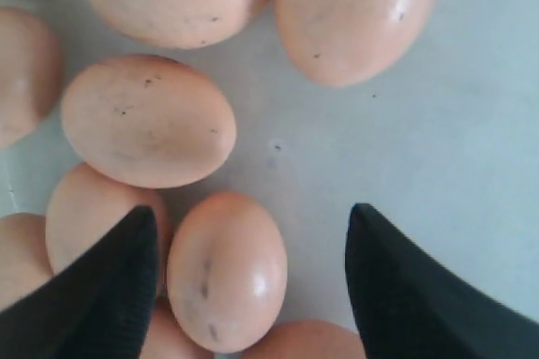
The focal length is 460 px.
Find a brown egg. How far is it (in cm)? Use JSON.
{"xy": [228, 260], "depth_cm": 14.2}
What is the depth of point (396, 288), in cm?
8.2
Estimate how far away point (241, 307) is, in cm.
14.2
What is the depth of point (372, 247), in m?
0.10
